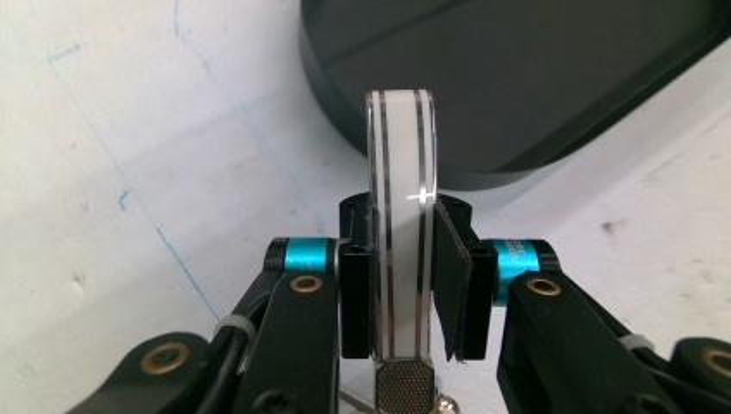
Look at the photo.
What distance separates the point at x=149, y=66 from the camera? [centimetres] 16.1 centimeters
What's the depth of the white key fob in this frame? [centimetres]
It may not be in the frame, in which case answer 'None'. 9.0 centimeters
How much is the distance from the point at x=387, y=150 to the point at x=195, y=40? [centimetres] 12.9 centimeters
